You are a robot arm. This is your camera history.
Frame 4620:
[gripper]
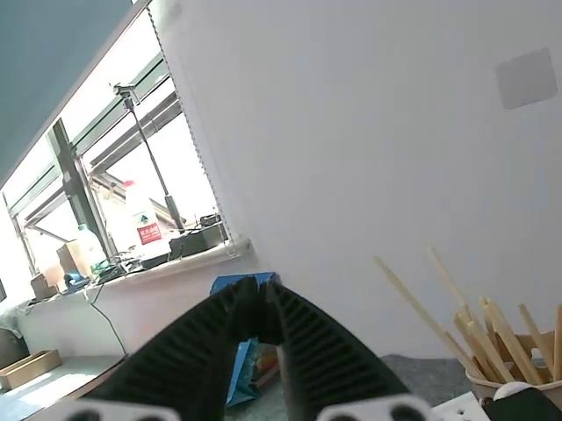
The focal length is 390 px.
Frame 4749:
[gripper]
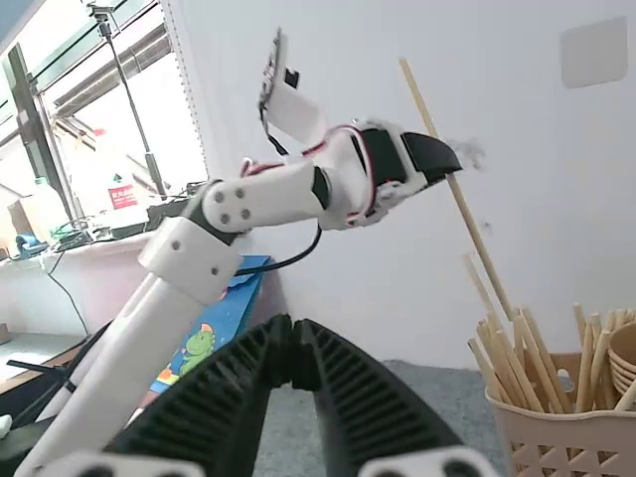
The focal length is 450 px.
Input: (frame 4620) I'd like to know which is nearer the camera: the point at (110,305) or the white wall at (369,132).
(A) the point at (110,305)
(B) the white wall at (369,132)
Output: (B) the white wall at (369,132)
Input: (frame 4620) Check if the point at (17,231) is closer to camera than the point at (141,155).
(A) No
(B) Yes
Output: (A) No
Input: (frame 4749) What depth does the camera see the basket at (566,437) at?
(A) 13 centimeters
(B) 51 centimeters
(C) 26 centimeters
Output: (C) 26 centimeters
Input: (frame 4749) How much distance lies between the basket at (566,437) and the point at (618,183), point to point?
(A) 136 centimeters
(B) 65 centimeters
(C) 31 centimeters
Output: (C) 31 centimeters
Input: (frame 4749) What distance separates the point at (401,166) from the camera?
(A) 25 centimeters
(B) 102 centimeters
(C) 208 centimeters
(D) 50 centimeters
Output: (A) 25 centimeters
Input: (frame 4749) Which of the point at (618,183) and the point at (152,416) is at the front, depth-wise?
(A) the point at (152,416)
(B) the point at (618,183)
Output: (A) the point at (152,416)
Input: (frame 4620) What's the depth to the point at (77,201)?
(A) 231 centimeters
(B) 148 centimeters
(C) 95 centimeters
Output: (B) 148 centimeters
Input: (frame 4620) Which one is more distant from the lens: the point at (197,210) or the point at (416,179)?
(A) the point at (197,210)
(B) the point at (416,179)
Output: (A) the point at (197,210)
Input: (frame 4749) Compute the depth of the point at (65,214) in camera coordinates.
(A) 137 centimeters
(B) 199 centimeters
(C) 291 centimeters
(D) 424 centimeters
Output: (A) 137 centimeters
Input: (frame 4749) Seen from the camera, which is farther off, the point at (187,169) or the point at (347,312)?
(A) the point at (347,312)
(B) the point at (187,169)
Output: (B) the point at (187,169)
